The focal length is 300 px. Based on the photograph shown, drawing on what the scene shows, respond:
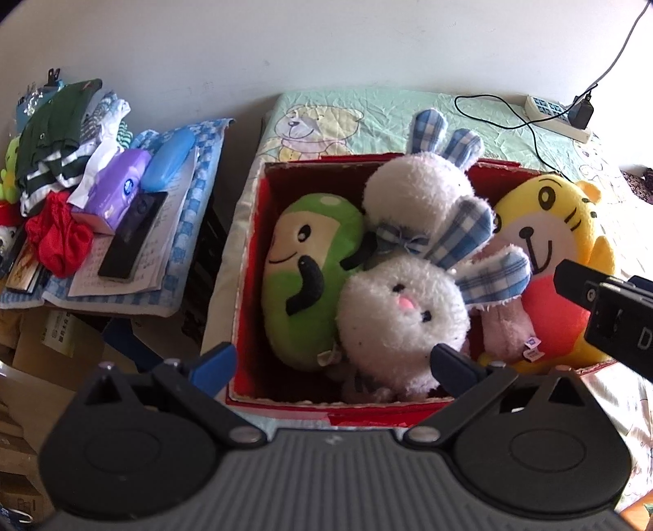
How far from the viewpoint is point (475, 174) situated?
242 millimetres

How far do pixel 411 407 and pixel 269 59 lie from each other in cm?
63.0

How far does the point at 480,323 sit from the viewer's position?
0.688 ft

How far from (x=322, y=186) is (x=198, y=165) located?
32.4 centimetres

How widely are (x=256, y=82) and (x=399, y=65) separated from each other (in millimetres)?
298

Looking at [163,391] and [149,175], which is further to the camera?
[149,175]

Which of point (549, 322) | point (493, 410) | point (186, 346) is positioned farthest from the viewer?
point (186, 346)

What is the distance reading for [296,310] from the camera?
0.181m

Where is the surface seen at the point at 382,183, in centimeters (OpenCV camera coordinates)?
(3.0, -5.8, 19.3)

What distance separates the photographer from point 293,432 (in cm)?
5.9

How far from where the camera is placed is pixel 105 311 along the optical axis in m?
0.336

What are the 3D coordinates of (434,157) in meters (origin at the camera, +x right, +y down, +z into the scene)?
(0.070, -0.082, 0.199)

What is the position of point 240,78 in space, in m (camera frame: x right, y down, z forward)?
(-0.202, -0.409, 0.525)

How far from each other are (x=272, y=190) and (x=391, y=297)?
151mm

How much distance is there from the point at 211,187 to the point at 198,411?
456 mm

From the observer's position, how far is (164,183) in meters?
0.426

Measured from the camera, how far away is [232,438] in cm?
5.8

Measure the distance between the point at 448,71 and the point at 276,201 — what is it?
512 millimetres

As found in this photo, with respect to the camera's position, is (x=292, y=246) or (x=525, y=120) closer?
(x=292, y=246)

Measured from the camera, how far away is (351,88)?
548 mm

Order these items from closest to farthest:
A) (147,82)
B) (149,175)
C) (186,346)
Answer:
(149,175), (147,82), (186,346)

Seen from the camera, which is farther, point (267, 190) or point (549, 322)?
point (267, 190)

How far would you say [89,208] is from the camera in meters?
0.348
